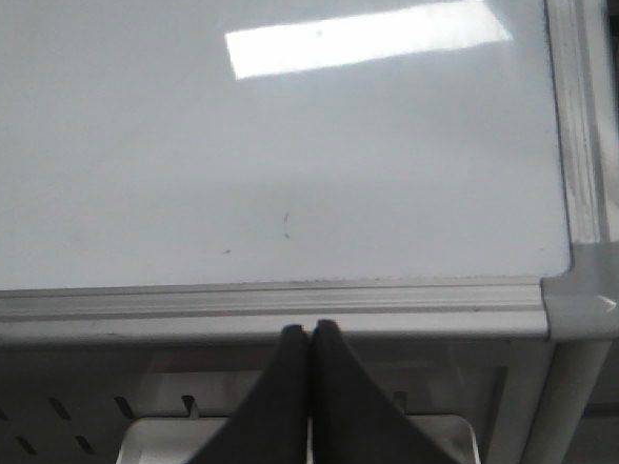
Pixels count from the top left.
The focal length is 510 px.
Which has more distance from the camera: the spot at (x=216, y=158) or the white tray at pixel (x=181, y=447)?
Looks like the white tray at pixel (x=181, y=447).
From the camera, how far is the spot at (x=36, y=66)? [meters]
It's roughly 0.205 m from the lens.
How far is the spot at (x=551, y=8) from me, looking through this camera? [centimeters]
Close to 18.9 cm.
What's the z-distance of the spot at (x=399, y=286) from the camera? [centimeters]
17.8 cm.
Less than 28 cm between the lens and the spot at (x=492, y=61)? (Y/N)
Y
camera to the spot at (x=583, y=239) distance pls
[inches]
Roughly 6.9 in.
